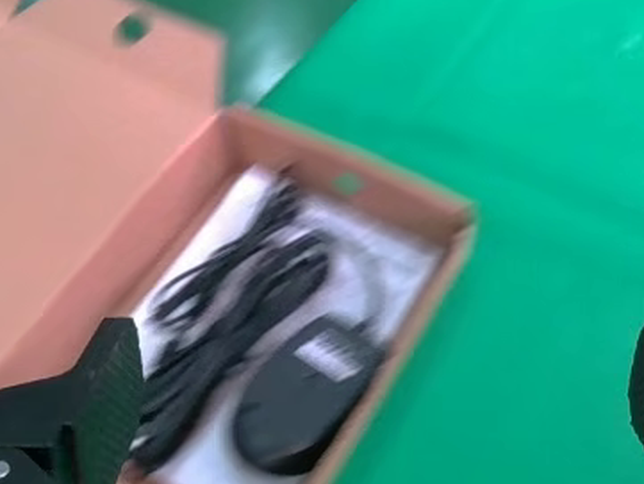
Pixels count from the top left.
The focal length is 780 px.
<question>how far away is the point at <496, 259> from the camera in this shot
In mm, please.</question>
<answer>468</answer>
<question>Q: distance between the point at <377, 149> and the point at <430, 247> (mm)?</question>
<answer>87</answer>
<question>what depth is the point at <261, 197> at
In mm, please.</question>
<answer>501</answer>
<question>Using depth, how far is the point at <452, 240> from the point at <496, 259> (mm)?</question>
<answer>31</answer>
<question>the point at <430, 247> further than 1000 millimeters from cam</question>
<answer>No.</answer>
